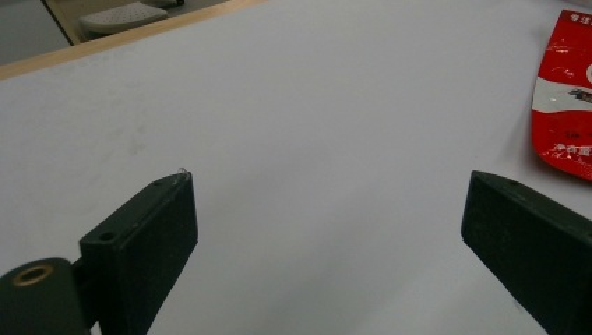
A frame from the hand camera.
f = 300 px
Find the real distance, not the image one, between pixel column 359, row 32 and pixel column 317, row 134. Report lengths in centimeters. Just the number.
17.2
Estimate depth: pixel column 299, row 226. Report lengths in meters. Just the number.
0.183
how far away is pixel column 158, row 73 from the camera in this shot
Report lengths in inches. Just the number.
11.9
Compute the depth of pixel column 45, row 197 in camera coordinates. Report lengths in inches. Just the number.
8.1
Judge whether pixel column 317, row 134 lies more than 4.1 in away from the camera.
yep
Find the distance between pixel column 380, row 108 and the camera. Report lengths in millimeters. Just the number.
251
